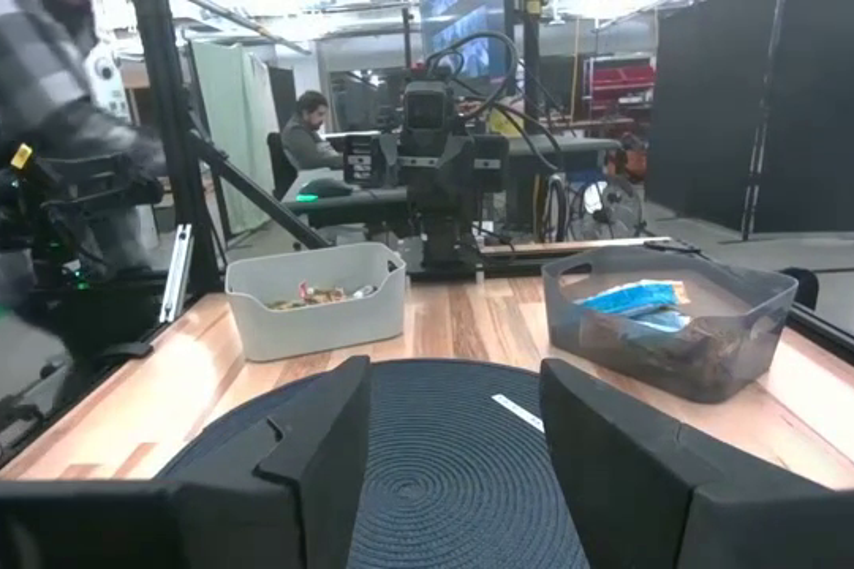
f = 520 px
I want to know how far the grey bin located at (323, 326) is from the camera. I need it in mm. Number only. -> 551
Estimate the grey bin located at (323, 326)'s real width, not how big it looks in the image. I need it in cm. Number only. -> 18.3
